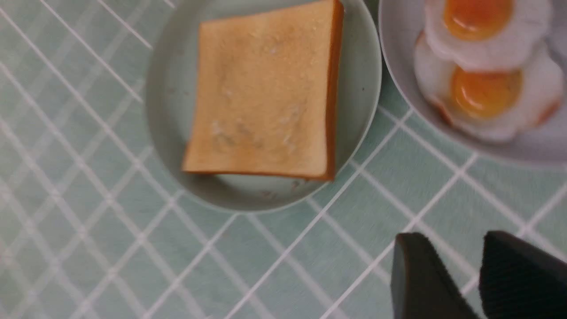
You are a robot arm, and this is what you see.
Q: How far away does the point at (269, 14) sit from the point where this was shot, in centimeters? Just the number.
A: 30
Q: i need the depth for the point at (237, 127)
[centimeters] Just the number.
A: 29
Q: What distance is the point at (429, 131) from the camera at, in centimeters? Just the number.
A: 28
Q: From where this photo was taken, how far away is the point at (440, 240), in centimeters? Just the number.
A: 27
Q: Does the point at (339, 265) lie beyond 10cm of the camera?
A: Yep
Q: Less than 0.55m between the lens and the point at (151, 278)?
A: Yep
